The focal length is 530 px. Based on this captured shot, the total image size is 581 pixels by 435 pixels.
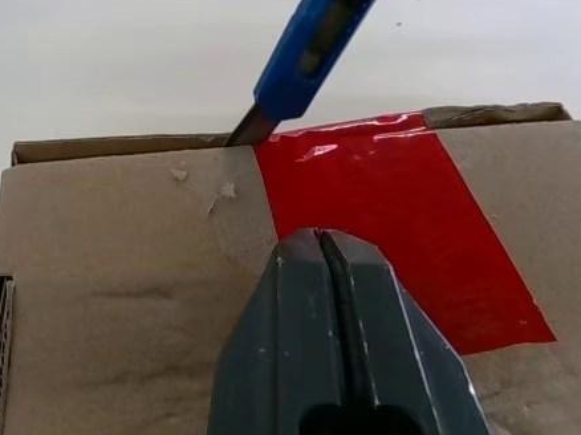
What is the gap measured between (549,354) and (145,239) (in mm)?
82

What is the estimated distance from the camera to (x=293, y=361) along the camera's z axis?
6.0cm

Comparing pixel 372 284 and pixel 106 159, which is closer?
pixel 372 284

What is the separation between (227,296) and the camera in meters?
0.10

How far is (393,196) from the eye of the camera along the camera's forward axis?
120 mm

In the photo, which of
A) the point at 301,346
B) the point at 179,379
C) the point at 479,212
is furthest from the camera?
the point at 479,212

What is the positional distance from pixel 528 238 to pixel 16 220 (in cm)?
11.1

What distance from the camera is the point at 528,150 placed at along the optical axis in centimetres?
13.6

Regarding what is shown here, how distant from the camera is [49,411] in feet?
0.28

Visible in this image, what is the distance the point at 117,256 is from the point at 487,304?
7.4 cm

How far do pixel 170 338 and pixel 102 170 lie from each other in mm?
45

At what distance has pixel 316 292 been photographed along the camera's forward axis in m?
0.07

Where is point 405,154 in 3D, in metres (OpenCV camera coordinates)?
(0.028, -0.016, 0.129)

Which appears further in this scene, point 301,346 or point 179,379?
point 179,379

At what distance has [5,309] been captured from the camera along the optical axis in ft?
0.31

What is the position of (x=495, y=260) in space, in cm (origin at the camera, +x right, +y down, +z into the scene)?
(4.4, 0.9, 11.2)

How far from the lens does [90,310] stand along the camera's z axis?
3.81 inches

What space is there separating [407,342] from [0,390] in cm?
6.7

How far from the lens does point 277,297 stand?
2.84 inches

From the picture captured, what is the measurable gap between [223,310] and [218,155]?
0.04m

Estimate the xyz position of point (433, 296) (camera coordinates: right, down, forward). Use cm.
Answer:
(2.8, 1.6, 10.3)

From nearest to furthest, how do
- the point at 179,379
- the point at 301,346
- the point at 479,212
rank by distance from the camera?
the point at 301,346 < the point at 179,379 < the point at 479,212
